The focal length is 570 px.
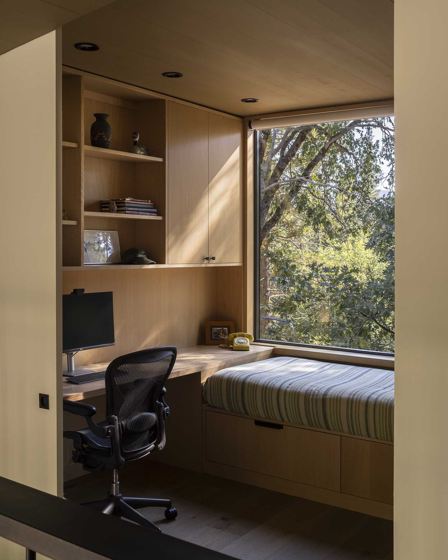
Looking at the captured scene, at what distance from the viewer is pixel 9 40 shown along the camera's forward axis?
7.24 feet

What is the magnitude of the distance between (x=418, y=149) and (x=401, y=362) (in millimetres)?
448

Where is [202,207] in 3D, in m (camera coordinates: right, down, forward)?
(-0.16, -0.53, 4.20)

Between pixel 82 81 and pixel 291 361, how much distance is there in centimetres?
240

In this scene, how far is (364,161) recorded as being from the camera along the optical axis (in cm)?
421

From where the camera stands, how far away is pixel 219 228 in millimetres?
4391

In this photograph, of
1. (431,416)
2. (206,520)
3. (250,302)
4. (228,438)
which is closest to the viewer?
(431,416)

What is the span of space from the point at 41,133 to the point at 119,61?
118 centimetres

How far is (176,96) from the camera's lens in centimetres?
391

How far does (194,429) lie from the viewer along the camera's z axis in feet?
13.0

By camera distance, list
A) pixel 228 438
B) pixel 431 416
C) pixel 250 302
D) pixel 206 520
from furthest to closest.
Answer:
pixel 250 302
pixel 228 438
pixel 206 520
pixel 431 416

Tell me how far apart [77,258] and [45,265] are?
1.12 m

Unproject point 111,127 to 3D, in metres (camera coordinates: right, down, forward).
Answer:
(-0.76, -1.03, 3.86)

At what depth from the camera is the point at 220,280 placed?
4.80 metres

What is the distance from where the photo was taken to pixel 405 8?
119 centimetres

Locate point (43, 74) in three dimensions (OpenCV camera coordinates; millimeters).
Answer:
(-684, -781, 2168)

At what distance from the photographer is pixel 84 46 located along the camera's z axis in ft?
9.59

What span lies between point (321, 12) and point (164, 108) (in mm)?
1625

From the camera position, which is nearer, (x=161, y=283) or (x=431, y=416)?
(x=431, y=416)

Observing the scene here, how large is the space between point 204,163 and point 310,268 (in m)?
1.15

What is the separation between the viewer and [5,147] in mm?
2363

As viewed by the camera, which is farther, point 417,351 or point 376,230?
point 376,230

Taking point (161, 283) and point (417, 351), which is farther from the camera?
point (161, 283)
